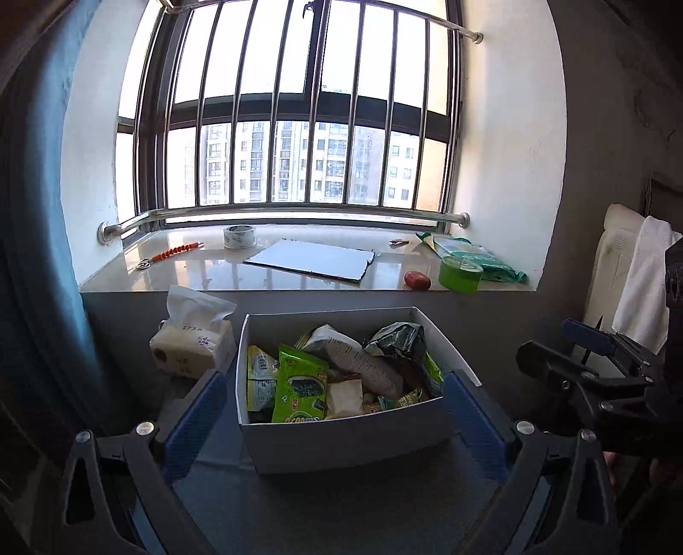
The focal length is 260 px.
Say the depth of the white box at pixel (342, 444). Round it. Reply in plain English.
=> 26 cm, roughly.
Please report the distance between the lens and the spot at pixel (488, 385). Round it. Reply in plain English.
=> Somewhere near 73 cm.
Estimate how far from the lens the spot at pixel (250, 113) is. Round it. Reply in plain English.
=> About 67 cm.
